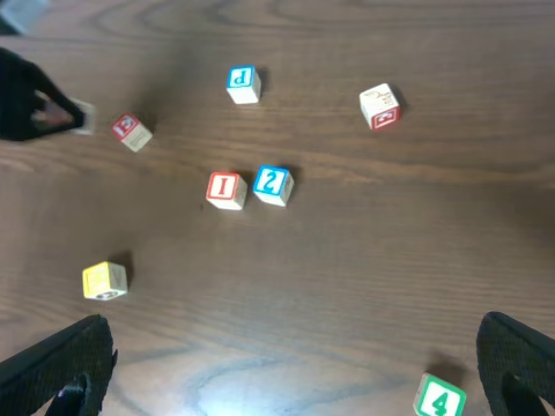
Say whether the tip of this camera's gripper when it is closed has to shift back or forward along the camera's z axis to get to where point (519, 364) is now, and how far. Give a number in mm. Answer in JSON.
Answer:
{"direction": "back", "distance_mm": 18}

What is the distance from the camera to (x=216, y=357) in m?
0.36

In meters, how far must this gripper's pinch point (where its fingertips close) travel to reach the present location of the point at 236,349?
0.29

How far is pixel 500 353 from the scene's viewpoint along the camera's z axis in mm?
85

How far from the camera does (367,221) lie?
1.203ft

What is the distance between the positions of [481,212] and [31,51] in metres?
0.67

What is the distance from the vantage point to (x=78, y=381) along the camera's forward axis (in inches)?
3.29

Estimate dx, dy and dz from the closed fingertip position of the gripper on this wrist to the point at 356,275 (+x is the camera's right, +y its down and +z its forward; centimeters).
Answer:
(7.2, 3.0, 25.8)

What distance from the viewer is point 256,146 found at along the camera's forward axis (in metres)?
0.43

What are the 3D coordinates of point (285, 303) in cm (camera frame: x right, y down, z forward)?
(0.8, 9.2, 36.2)

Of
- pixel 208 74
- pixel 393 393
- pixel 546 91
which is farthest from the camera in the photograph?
pixel 208 74

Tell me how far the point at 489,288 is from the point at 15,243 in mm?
531

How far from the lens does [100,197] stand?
46.0 cm

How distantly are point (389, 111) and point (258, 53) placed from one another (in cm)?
19.3

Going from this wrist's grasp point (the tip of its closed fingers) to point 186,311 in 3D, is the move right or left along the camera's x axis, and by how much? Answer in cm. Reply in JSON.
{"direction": "left", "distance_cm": 9.5}

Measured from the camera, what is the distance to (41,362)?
7.1cm

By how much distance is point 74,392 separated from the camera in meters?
0.08

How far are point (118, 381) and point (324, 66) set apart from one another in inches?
16.05

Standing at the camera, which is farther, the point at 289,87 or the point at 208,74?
the point at 208,74

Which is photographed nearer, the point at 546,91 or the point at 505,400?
the point at 505,400

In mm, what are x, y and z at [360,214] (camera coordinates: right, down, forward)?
(83, 6, 371)

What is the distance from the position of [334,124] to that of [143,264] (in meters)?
0.26

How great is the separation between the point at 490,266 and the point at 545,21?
0.904 ft

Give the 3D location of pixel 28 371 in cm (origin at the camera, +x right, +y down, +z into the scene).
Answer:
(-4.5, 2.9, 6.8)

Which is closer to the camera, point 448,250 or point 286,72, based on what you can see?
point 448,250

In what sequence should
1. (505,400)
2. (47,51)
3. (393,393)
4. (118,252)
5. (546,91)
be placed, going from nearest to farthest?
(505,400) < (393,393) < (546,91) < (118,252) < (47,51)

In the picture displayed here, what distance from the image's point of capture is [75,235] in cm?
45.1
